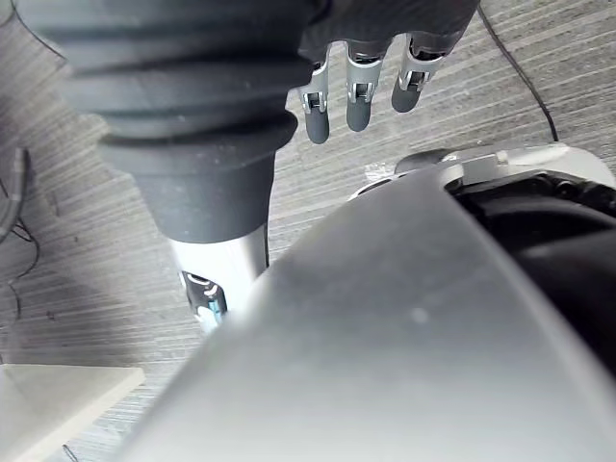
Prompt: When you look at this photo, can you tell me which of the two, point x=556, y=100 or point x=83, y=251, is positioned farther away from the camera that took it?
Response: point x=83, y=251

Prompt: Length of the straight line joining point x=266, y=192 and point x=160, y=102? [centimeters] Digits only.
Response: 2.8

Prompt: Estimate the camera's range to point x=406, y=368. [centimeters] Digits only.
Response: 5.6

